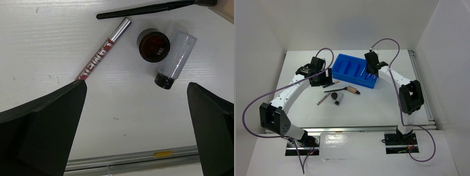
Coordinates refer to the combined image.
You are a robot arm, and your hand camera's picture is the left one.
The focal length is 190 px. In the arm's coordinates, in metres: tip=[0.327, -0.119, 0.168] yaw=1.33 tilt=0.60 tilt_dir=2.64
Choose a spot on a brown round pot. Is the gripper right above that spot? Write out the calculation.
Brown round pot: pixel (153, 45)
Where the gripper would land: (122, 43)
Gap right in the image ≈ 0.042 m
Gap up in the image ≈ 0.003 m
Image right, in the arm's axes = (cos(yaw), sin(yaw)) = (cos(1.33), sin(1.33)) = (0.238, 0.971)
Image up, in the arm's axes = (-sin(yaw), cos(yaw)) = (-0.971, 0.238)
Move = gap right × image right + gap up × image up = 0.042 × (0.238, 0.971) + 0.003 × (-0.971, 0.238) = (0.007, 0.041) m
Target = tip + move = (0.327, -0.119) + (0.007, 0.041) = (0.334, -0.078) m
Distance to move = √(0.007² + 0.041²) = 0.042 m
Lined up (within 0.02 m)? 0.042 ≥ 0.02, so no
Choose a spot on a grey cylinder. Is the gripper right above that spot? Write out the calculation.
Grey cylinder: pixel (175, 59)
Where the gripper would land: (122, 43)
Gap right in the image ≈ 0.076 m
Gap up in the image ≈ -0.019 m
Image right, in the arm's axes = (cos(yaw), sin(yaw)) = (cos(1.33), sin(1.33)) = (0.238, 0.971)
Image up, in the arm's axes = (-sin(yaw), cos(yaw)) = (-0.971, 0.238)
Move = gap right × image right + gap up × image up = 0.076 × (0.238, 0.971) + (-0.019) × (-0.971, 0.238) = (0.037, 0.069) m
Target = tip + move = (0.327, -0.119) + (0.037, 0.069) = (0.364, -0.050) m
Distance to move = √(0.037² + 0.069²) = 0.078 m
Lined up (within 0.02 m)? 0.078 ≥ 0.02, so no
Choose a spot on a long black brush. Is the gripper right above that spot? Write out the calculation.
Long black brush: pixel (152, 7)
Where the gripper would land: (122, 43)
Gap right in the image ≈ 0.044 m
Gap up in the image ≈ 0.054 m
Image right, in the arm's axes = (cos(yaw), sin(yaw)) = (cos(1.33), sin(1.33)) = (0.238, 0.971)
Image up, in the arm's axes = (-sin(yaw), cos(yaw)) = (-0.971, 0.238)
Move = gap right × image right + gap up × image up = 0.044 × (0.238, 0.971) + 0.054 × (-0.971, 0.238) = (-0.042, 0.056) m
Target = tip + move = (0.327, -0.119) + (-0.042, 0.056) = (0.285, -0.063) m
Distance to move = √((-0.042)² + 0.056²) = 0.070 m
Lined up (within 0.02 m)? 0.070 ≥ 0.02, so no
